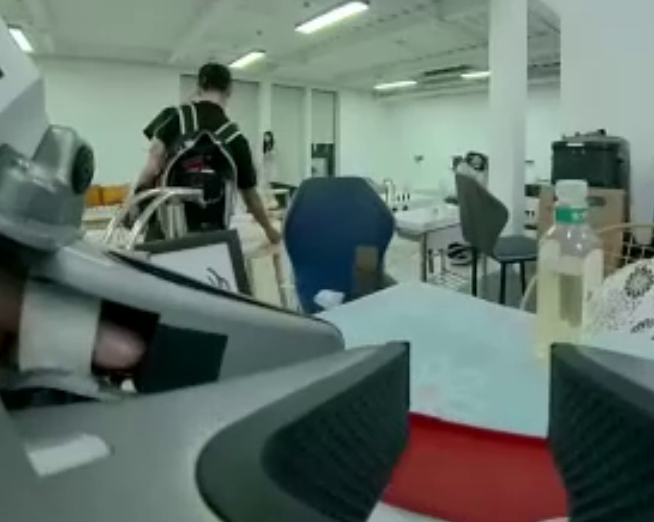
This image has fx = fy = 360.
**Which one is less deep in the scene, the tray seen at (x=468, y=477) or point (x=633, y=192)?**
tray seen at (x=468, y=477)

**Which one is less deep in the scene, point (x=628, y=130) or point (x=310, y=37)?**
point (x=628, y=130)

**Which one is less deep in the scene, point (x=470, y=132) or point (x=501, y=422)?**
point (x=501, y=422)

